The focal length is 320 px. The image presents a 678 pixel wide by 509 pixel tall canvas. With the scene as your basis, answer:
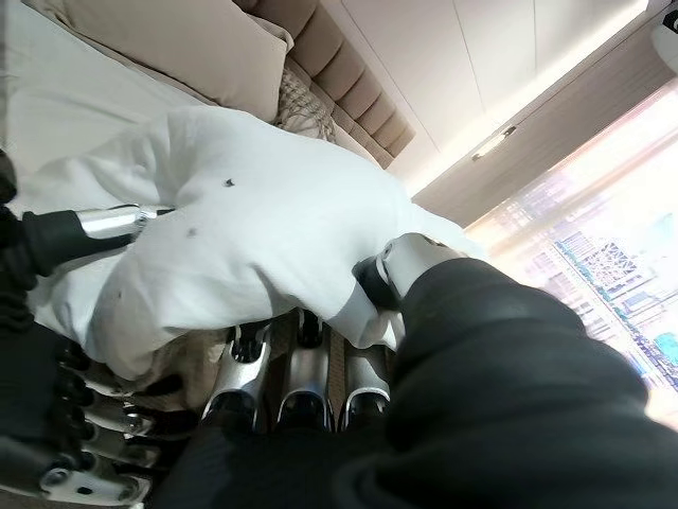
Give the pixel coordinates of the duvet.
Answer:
(264, 233)

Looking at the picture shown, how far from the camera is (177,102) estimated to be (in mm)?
733

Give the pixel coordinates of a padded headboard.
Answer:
(350, 84)
